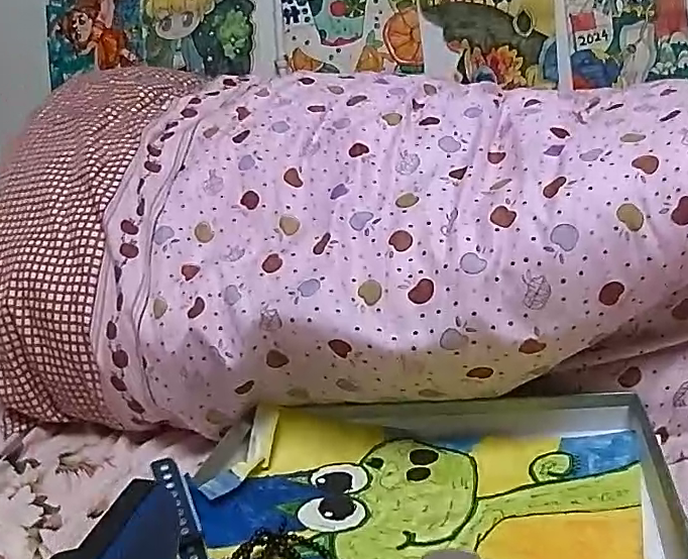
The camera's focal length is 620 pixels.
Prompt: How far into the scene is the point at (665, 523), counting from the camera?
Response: 347mm

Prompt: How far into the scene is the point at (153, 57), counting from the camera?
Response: 1200mm

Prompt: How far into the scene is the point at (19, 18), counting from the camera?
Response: 1218mm

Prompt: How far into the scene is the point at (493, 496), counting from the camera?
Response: 434mm

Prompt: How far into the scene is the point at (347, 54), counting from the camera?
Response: 1152mm

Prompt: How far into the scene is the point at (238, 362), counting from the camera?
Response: 490mm

